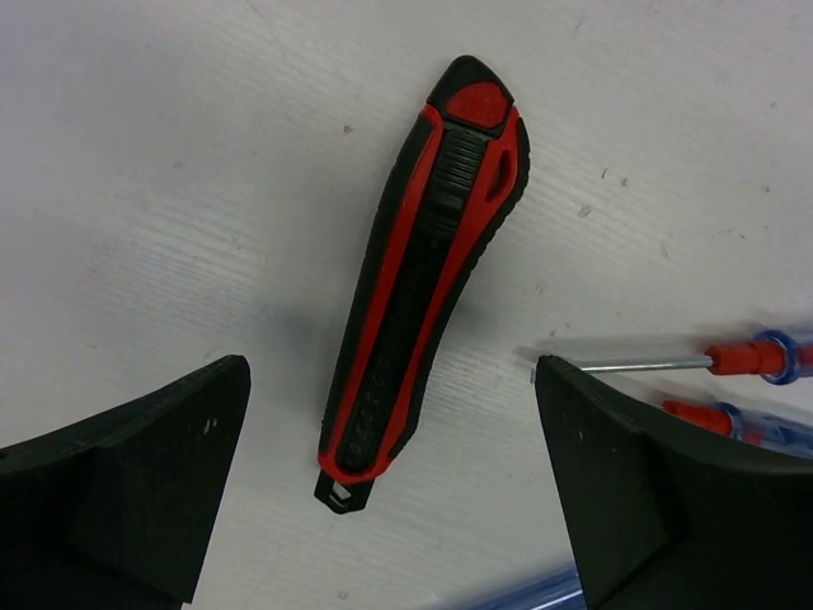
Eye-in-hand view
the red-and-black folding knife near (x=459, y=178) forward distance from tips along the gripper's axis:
4.2 centimeters
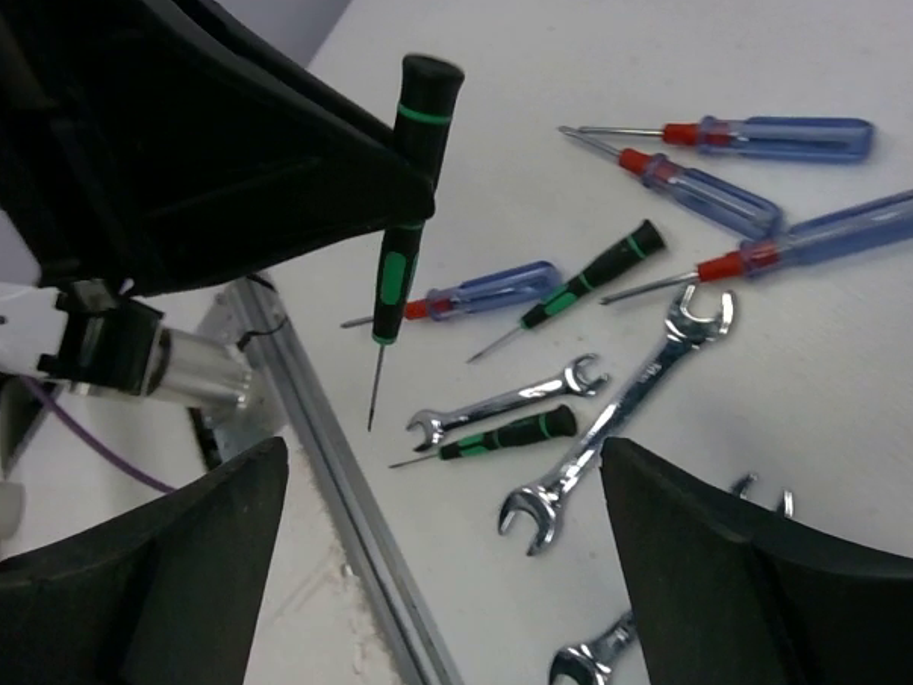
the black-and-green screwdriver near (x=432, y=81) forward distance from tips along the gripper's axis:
8.3 centimeters
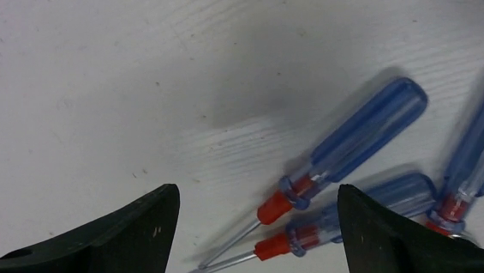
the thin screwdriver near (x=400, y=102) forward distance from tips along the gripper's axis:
2.5 centimeters
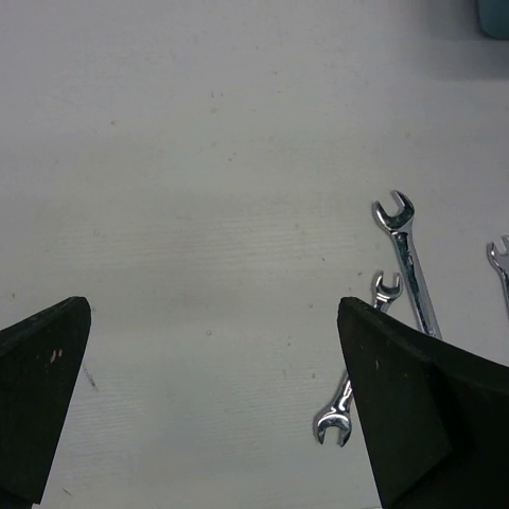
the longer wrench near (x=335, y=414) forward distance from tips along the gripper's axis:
3.0 centimeters
